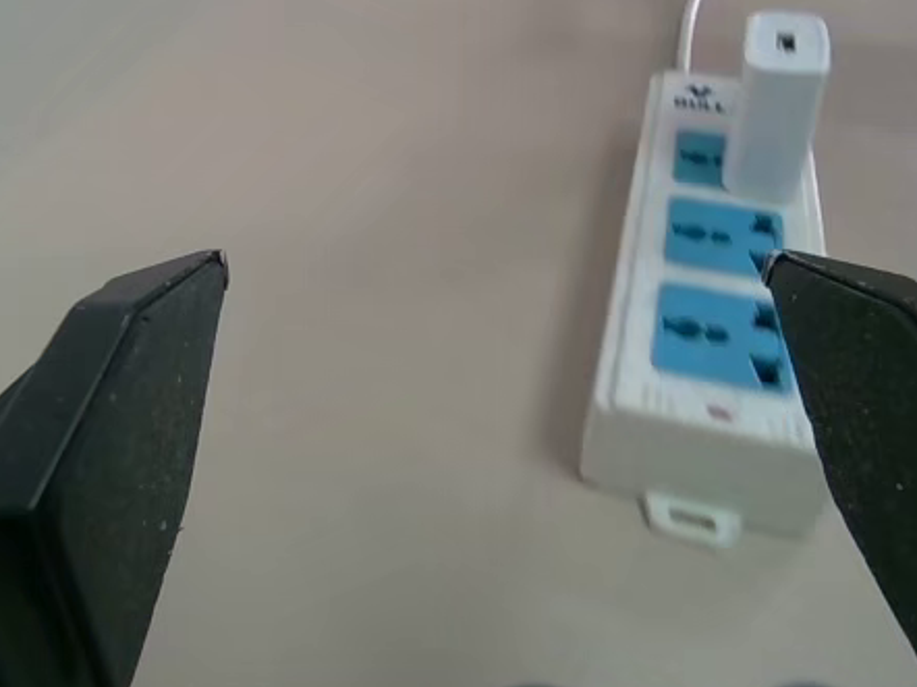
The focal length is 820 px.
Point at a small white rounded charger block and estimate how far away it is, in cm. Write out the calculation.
Location: (787, 48)
Endpoints: (761, 201), (794, 13)
Size in the image = sqrt((794 - 761)^2 + (201 - 13)^2) = 191 px
Physical size: about 5.5 cm
Distance = focal length * physical size / size in the image = 820 * 5.5 / 191 = 23.6 cm
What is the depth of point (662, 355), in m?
0.198
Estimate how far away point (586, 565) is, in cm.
19.5
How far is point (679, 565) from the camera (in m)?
0.194
